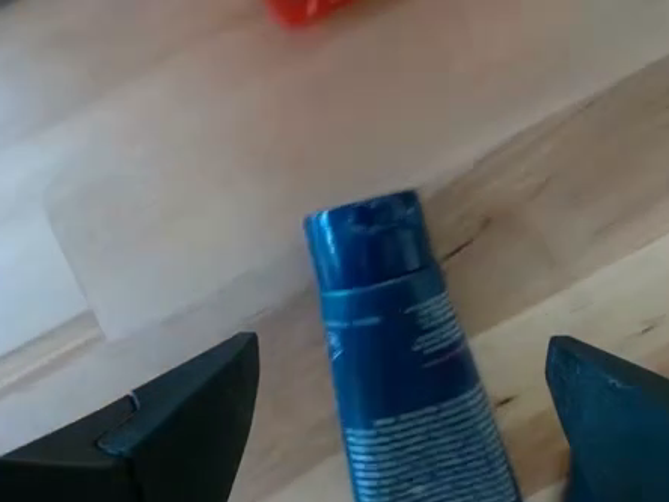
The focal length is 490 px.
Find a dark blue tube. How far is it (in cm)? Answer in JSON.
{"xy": [401, 376], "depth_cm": 11.3}
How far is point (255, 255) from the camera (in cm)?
13.6
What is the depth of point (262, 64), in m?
0.14
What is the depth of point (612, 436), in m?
0.08
